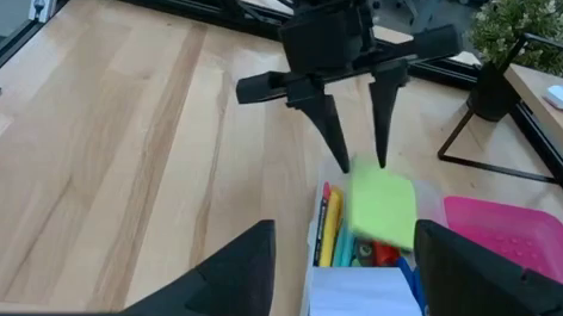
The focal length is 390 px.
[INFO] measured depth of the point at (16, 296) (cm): 26
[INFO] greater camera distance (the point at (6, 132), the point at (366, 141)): point at (366, 141)
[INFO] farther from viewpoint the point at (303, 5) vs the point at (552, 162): point at (552, 162)
